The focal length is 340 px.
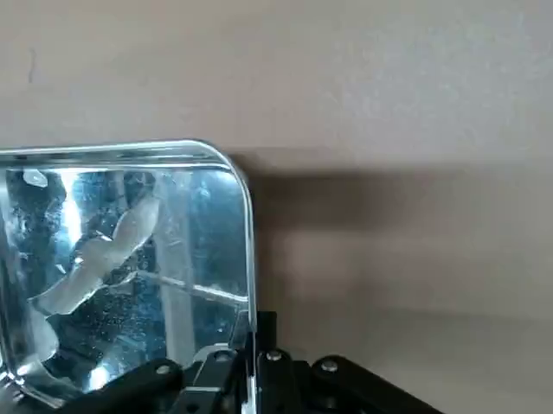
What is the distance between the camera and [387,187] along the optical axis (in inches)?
6.01

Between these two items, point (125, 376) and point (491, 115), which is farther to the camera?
point (491, 115)

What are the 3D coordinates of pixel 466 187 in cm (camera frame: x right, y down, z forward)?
(8.1, -0.8, 14.2)

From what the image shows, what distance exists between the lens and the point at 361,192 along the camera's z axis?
157mm

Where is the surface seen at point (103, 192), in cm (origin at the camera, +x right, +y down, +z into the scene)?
(-10.4, -0.9, 20.1)

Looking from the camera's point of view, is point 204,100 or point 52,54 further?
point 52,54

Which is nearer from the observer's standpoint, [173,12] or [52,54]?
[173,12]

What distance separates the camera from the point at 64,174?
0.21 meters

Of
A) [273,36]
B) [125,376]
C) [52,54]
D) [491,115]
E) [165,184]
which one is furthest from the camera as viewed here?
[52,54]

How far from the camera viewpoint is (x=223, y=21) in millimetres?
166

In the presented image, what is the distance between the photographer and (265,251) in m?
0.18

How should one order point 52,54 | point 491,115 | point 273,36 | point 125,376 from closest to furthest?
point 125,376, point 491,115, point 273,36, point 52,54

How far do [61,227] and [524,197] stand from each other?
0.849 feet

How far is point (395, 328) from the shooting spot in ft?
0.53

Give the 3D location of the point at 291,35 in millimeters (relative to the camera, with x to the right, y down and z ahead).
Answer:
(7, -80, 156)

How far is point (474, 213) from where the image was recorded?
14.2 centimetres

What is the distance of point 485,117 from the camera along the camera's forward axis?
135mm

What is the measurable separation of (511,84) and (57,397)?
0.34 metres

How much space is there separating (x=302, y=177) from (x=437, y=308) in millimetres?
88

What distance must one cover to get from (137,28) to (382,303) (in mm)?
195

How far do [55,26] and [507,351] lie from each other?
0.30 m

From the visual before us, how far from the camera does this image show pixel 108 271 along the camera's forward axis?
0.695ft

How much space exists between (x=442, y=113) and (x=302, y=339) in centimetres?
13.1
